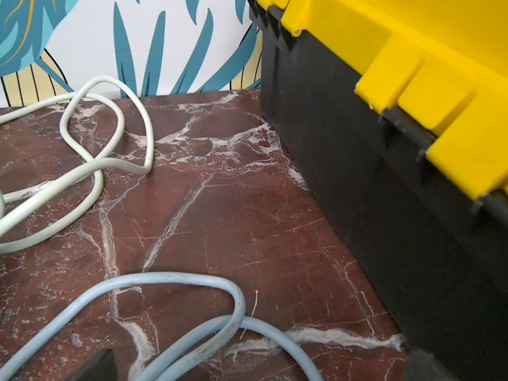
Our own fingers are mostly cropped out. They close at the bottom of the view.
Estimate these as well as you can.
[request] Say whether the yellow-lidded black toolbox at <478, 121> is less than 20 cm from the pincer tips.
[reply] yep
